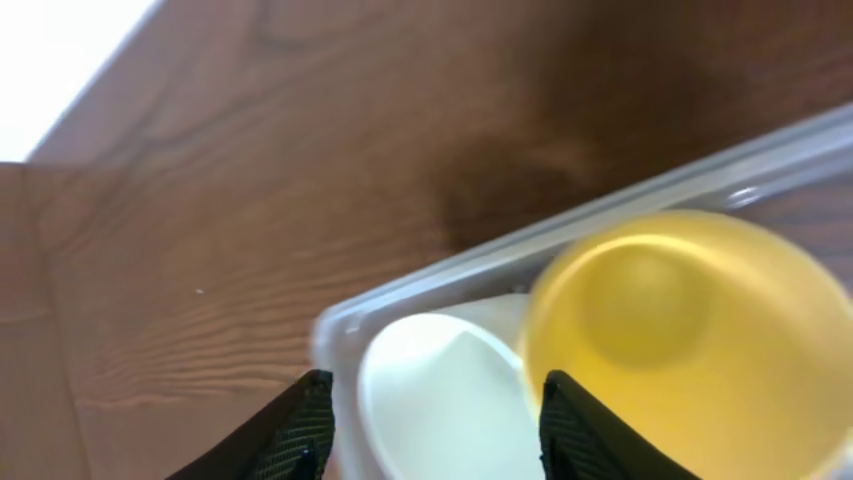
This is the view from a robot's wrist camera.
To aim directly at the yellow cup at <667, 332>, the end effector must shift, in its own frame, down.
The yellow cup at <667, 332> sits 13.0 cm from the gripper's fingertips.
